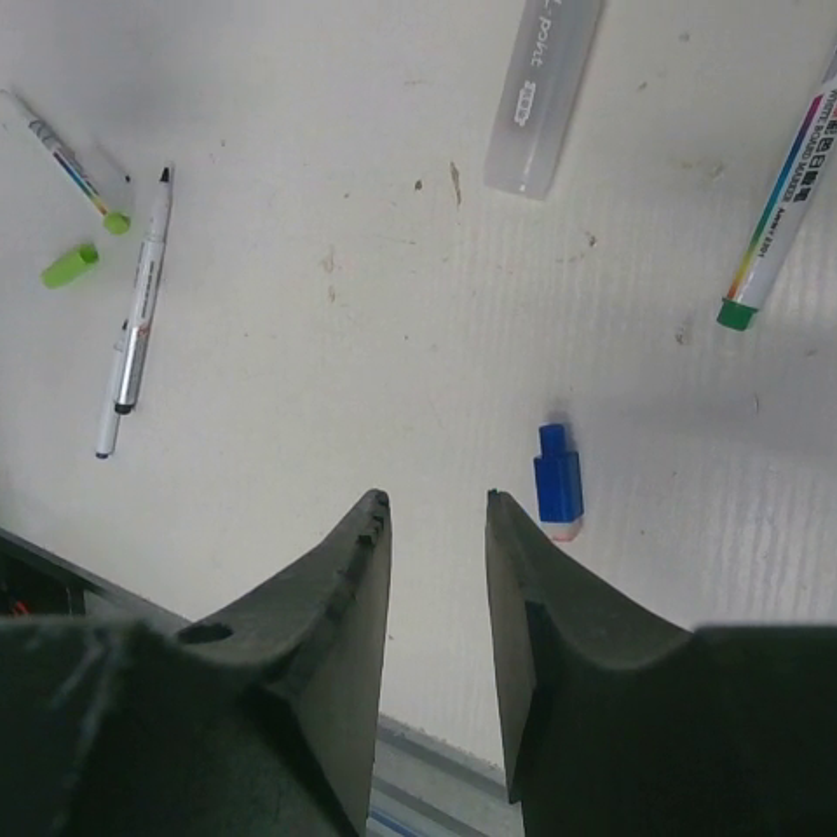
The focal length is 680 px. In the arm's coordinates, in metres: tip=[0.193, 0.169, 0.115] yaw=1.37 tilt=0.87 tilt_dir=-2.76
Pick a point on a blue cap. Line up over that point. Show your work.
Blue cap: at (557, 476)
Going straight down, the gripper lands at: (600, 428)
Error right in the image ~ -0.010 m
Error up in the image ~ -0.015 m
Image right, in the arm's axes = (cos(yaw), sin(yaw)) = (cos(1.37), sin(1.37)) = (0.199, 0.980)
Image up, in the arm's axes = (-sin(yaw), cos(yaw)) = (-0.980, 0.199)
Move = error right * image right + error up * image up = -0.010 * (0.199, 0.980) + (-0.015) * (-0.980, 0.199) = (0.013, -0.013) m
Target = tip + move = (0.193, 0.169) + (0.013, -0.013) = (0.206, 0.156) m
Length of the move = sqrt(0.013**2 + (-0.013)**2) = 0.018 m
Lined up to begin with (within 0.02 m)? 0.018 < 0.02, so yes
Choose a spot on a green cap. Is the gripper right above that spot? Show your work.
Green cap: at (68, 265)
Going straight down, the gripper lands at: (600, 428)
Error right in the image ~ -0.304 m
Error up in the image ~ 0.059 m
Image right, in the arm's axes = (cos(yaw), sin(yaw)) = (cos(1.37), sin(1.37)) = (0.199, 0.980)
Image up, in the arm's axes = (-sin(yaw), cos(yaw)) = (-0.980, 0.199)
Move = error right * image right + error up * image up = -0.304 * (0.199, 0.980) + 0.059 * (-0.980, 0.199) = (-0.118, -0.286) m
Target = tip + move = (0.193, 0.169) + (-0.118, -0.286) = (0.075, -0.117) m
Length of the move = sqrt((-0.118)**2 + (-0.286)**2) = 0.309 m
Lined up (within 0.02 m)? 0.309 >= 0.02, so no
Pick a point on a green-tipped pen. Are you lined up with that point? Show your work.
Green-tipped pen: at (801, 175)
Going straight down, the gripper lands at: (600, 428)
Error right in the image ~ 0.056 m
Error up in the image ~ 0.078 m
Image right, in the arm's axes = (cos(yaw), sin(yaw)) = (cos(1.37), sin(1.37)) = (0.199, 0.980)
Image up, in the arm's axes = (-sin(yaw), cos(yaw)) = (-0.980, 0.199)
Move = error right * image right + error up * image up = 0.056 * (0.199, 0.980) + 0.078 * (-0.980, 0.199) = (-0.065, 0.070) m
Target = tip + move = (0.193, 0.169) + (-0.065, 0.070) = (0.128, 0.239) m
Length of the move = sqrt((-0.065)**2 + 0.070**2) = 0.096 m
Lined up (within 0.02 m)? 0.096 >= 0.02, so no
